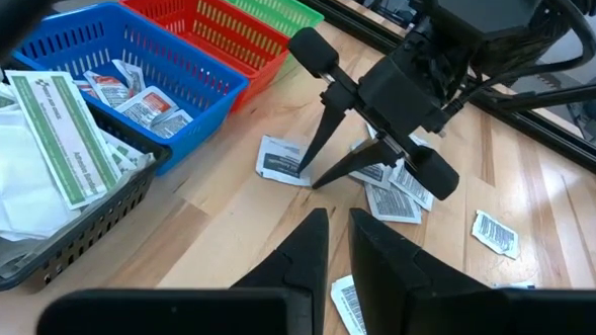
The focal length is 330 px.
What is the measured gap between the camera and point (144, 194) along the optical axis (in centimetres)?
23.8

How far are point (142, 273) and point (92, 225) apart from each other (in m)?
0.048

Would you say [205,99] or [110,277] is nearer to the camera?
[110,277]

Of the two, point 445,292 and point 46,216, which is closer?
point 445,292

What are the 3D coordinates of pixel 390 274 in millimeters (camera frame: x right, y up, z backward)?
(19, -22, -67)

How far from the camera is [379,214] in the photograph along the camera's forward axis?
316mm

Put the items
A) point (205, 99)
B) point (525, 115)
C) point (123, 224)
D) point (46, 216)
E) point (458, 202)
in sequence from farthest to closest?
point (525, 115) → point (458, 202) → point (205, 99) → point (123, 224) → point (46, 216)

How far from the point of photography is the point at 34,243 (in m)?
0.172

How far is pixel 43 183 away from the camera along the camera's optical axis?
0.186 meters

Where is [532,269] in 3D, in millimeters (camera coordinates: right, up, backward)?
(252, -110, -338)

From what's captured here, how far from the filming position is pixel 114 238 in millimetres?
224

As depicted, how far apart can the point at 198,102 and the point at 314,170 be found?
13.1 cm

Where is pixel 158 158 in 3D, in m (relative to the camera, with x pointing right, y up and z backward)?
(-0.092, 0.006, -0.219)

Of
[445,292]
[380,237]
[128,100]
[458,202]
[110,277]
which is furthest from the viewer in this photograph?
[458,202]

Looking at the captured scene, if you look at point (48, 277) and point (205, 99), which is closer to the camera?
point (48, 277)

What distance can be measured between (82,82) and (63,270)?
0.178 metres

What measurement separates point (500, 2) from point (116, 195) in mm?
247

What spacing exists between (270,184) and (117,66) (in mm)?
174

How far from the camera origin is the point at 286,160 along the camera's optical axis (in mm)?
326

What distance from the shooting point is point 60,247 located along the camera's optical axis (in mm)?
163

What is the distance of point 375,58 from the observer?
56.4cm

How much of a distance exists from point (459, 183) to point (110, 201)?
37.3 cm

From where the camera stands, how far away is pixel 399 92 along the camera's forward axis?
0.236 m
